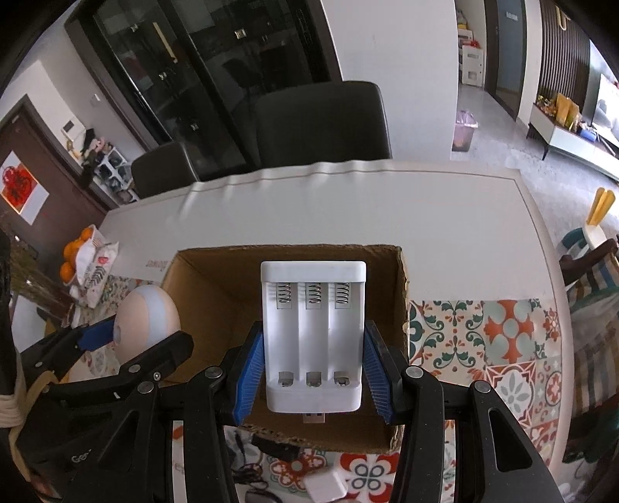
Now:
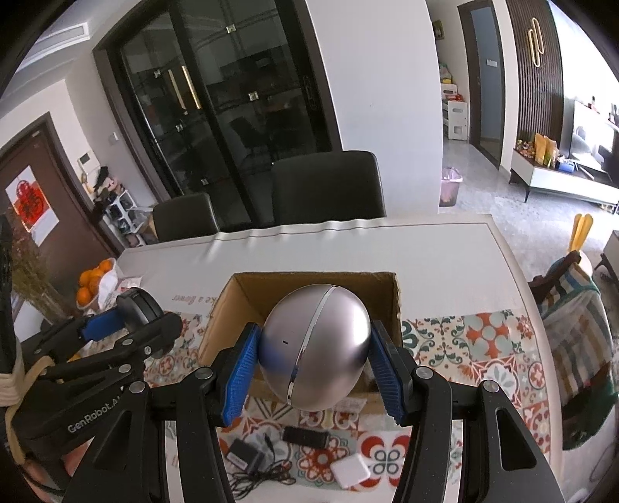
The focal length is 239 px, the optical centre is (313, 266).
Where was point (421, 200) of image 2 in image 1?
[432, 143]
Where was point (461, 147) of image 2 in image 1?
[475, 92]
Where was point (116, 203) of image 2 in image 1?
[105, 163]
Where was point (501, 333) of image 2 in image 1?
[525, 330]
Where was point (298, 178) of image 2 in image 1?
[285, 114]
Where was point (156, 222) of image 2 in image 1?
[135, 178]
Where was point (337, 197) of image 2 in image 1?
[333, 134]
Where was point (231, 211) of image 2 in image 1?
[226, 154]
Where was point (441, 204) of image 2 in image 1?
[454, 148]
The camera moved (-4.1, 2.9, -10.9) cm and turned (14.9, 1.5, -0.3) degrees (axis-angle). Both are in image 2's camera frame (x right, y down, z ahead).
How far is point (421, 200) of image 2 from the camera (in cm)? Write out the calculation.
Match in image 1: (432, 143)
Lens distortion: too large to triangulate
Estimated depth ~ 141.0 cm
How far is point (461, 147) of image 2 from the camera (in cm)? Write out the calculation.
Match in image 1: (475, 92)
Lens distortion: too large to triangulate
Estimated depth ~ 246.9 cm
